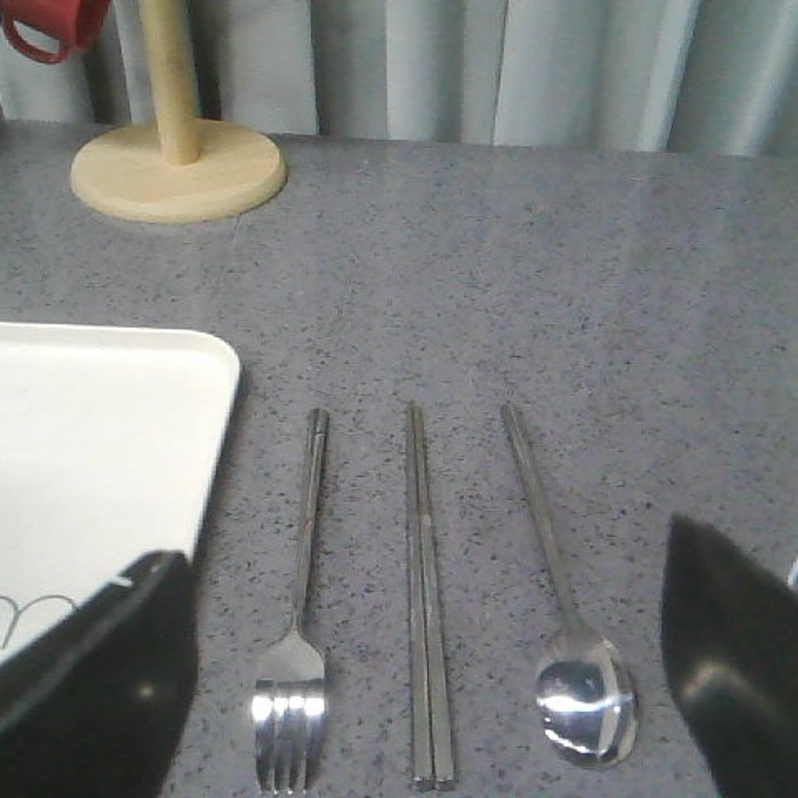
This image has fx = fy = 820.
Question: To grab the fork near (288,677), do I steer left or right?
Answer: left

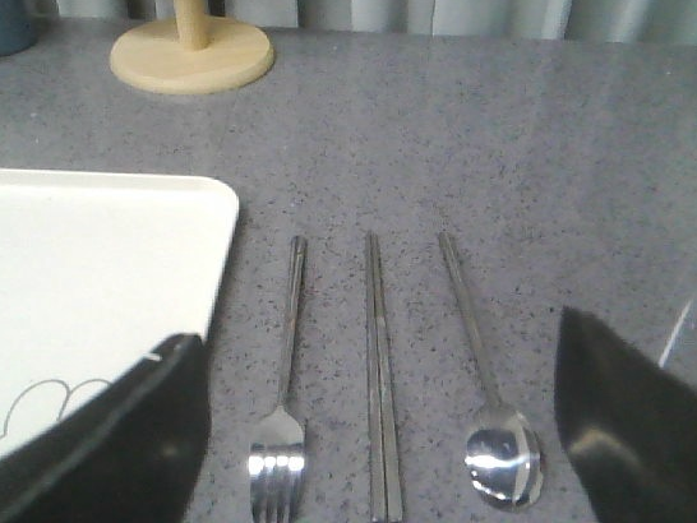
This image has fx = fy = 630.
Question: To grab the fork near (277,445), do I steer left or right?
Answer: left

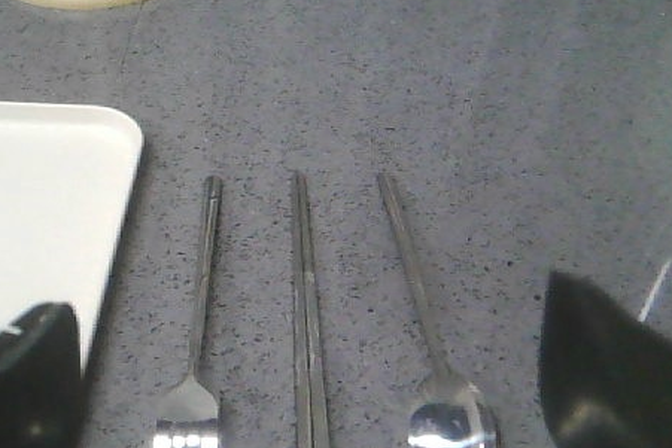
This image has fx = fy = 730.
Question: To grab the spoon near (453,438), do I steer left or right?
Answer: right

